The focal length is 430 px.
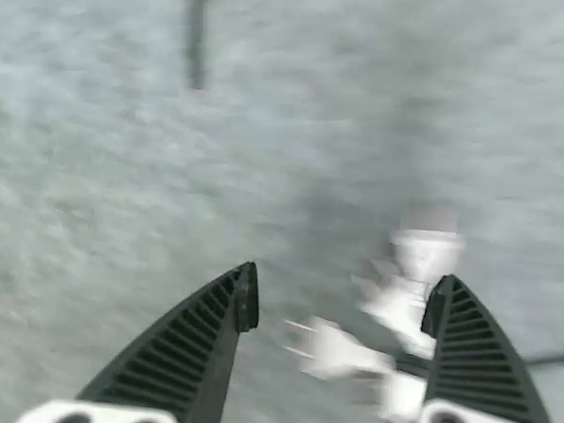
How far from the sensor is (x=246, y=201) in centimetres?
19.0

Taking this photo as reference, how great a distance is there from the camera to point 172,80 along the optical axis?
0.591 ft

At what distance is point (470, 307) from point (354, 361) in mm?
108

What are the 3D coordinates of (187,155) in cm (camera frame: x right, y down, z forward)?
(-4.0, -2.4, 18.3)

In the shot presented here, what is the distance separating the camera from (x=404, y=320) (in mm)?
209

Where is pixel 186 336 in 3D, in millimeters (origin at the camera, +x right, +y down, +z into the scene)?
(-22, 29, 98)

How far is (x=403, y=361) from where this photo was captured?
212mm

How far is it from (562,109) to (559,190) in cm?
4.4

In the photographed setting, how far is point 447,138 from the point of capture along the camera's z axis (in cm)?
21.1

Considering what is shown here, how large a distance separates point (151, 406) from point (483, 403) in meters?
0.061

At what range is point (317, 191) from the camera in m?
0.197

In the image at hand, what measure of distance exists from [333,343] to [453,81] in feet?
0.464

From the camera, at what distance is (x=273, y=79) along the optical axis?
0.190 m

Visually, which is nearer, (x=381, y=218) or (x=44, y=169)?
(x=44, y=169)

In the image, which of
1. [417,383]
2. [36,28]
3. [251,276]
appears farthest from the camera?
[417,383]

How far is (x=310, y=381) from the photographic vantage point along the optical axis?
0.660ft

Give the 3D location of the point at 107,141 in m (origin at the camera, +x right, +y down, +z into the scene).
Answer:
(-0.071, -0.028, 0.175)

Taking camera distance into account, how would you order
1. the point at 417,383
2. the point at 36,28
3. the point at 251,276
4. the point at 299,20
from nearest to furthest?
1. the point at 251,276
2. the point at 36,28
3. the point at 299,20
4. the point at 417,383

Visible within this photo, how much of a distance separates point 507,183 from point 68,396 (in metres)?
0.228

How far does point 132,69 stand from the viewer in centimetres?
17.6

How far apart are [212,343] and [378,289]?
0.125 metres

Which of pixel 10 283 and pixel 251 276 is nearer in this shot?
pixel 251 276
